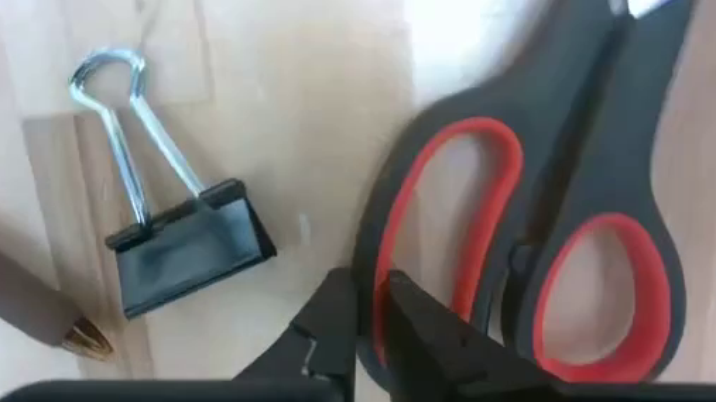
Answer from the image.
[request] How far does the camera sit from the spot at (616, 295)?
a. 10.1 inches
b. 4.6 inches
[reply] b
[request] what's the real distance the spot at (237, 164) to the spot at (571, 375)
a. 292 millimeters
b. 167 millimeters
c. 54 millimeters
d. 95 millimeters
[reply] d
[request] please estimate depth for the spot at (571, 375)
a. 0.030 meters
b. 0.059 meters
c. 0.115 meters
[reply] c
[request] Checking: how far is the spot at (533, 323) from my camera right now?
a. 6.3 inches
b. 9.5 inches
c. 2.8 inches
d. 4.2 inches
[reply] d
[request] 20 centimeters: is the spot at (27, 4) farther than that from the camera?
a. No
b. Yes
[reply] a
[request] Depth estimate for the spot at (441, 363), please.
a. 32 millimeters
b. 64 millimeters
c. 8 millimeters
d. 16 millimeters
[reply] b
